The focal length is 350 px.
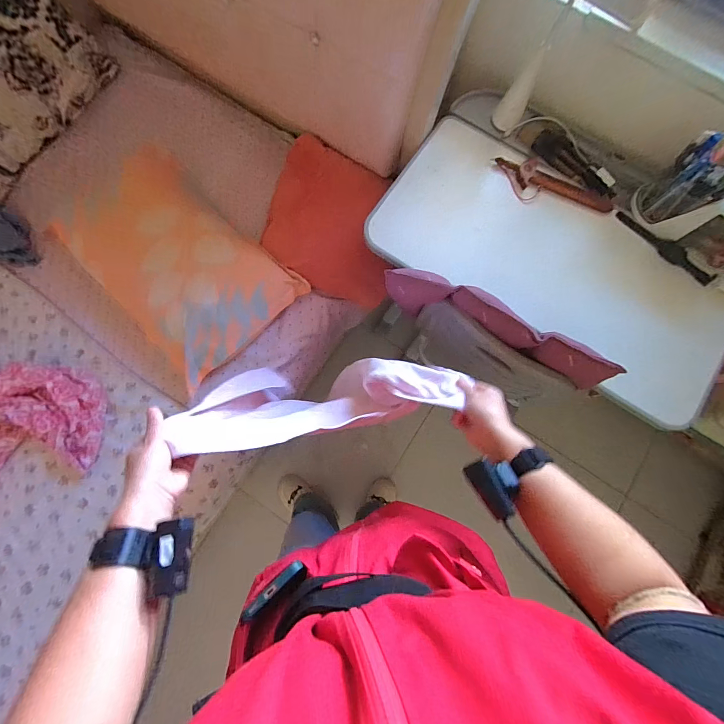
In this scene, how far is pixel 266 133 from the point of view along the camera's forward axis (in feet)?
3.34

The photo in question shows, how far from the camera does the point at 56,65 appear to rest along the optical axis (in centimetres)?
93.5

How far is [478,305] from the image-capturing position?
67.8 cm

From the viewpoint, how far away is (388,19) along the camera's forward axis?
0.62 meters

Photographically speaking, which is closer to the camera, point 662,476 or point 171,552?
point 171,552

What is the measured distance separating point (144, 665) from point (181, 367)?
2.104ft

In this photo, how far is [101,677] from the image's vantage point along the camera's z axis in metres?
0.30

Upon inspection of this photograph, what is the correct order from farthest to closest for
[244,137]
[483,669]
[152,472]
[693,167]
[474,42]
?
[244,137], [474,42], [693,167], [152,472], [483,669]

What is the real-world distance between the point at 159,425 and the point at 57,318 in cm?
75.5

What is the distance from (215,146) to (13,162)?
53.8 centimetres

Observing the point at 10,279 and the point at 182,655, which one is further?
the point at 182,655

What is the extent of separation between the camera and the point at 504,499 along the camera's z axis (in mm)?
403

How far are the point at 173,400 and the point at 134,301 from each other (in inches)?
10.56

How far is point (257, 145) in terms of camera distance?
1.00 m

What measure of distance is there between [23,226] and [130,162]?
0.33 m

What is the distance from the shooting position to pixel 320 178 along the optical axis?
0.88 m

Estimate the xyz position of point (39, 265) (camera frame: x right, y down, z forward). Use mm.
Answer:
(-879, -264, 945)

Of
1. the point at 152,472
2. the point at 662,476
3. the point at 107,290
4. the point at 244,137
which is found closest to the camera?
the point at 152,472

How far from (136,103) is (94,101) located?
12.2 centimetres

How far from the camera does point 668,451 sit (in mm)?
1207

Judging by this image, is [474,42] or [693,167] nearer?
[693,167]

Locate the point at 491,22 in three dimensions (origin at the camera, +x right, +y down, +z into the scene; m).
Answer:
(0.268, -0.704, 0.718)

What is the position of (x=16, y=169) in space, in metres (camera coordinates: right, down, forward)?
(-0.953, -0.529, 0.955)
